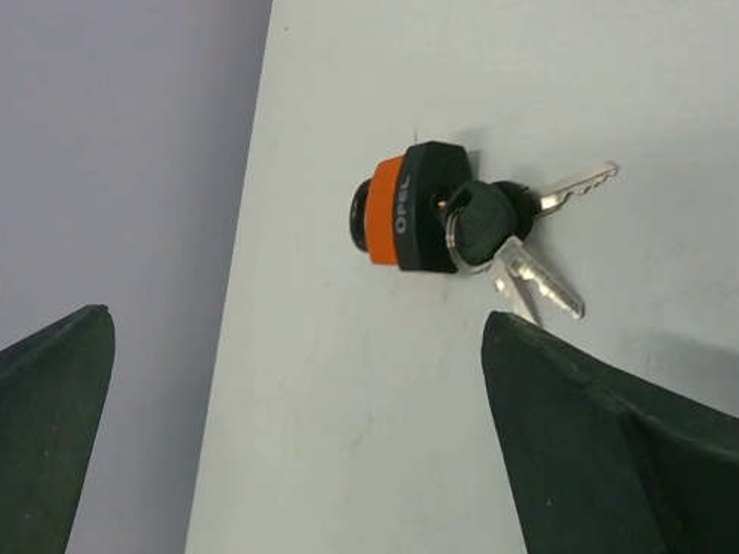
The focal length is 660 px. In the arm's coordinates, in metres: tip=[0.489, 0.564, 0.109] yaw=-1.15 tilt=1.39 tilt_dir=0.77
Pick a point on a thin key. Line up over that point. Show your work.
Thin key: pixel (569, 188)
Spot straight below the gripper: (570, 347)
Gap right in the picture ~ 0.008 m
Gap up in the picture ~ 0.047 m
Picture right, in the arm's axes = (cos(yaw), sin(yaw)) = (cos(-1.15), sin(-1.15)) = (0.408, -0.913)
Picture up, in the arm's axes = (-sin(yaw), cos(yaw)) = (0.913, 0.408)
Move = gap right * picture right + gap up * picture up = 0.008 * (0.408, -0.913) + 0.047 * (0.913, 0.408) = (0.046, 0.012) m
Goal = tip + move = (0.489, 0.564) + (0.046, 0.012) = (0.535, 0.576) m
Distance to move = sqrt(0.046**2 + 0.012**2) = 0.048 m
Lined up already (within 0.02 m)? 0.048 >= 0.02, so no
